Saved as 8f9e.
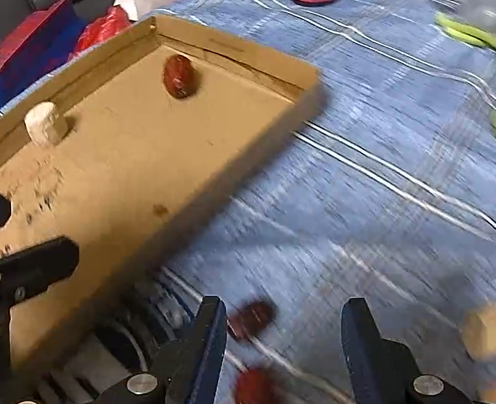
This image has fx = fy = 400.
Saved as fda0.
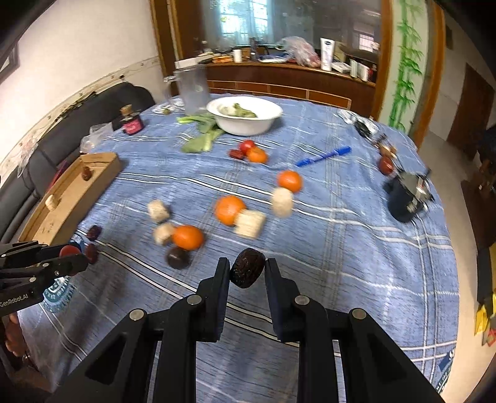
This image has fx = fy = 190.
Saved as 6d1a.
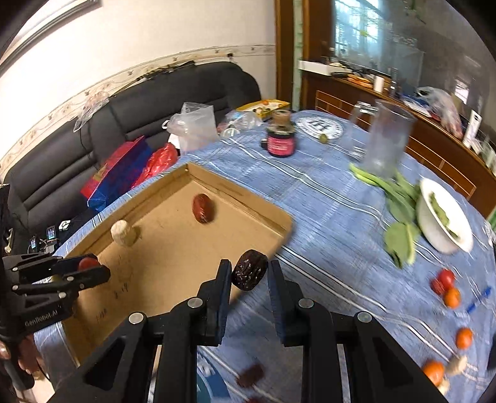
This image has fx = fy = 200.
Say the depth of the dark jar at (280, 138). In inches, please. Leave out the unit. 13.4
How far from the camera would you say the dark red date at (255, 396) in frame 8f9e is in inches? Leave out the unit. 6.7
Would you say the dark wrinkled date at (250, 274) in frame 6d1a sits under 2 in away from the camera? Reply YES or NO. NO.
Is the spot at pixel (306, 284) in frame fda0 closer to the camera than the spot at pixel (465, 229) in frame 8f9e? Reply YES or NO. YES.
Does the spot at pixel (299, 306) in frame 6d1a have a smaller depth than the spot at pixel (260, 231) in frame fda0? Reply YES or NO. YES.
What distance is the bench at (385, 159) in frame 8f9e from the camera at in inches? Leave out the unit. 10.5
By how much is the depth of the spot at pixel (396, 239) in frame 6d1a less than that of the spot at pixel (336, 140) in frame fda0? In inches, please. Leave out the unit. 4.9
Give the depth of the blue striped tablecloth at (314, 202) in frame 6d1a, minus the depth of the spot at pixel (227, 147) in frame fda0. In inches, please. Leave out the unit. -2.4
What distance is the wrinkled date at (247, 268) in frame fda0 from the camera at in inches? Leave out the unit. 4.4
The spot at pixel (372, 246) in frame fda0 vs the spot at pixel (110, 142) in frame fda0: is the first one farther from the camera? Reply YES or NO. NO.
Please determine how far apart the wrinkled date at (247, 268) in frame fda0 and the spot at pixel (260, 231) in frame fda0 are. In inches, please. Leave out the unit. 4.5
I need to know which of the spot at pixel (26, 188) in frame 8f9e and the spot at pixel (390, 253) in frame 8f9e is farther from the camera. spot at pixel (26, 188) in frame 8f9e
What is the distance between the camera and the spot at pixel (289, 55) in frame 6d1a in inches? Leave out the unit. 41.8
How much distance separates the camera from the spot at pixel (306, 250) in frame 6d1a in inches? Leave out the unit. 9.0
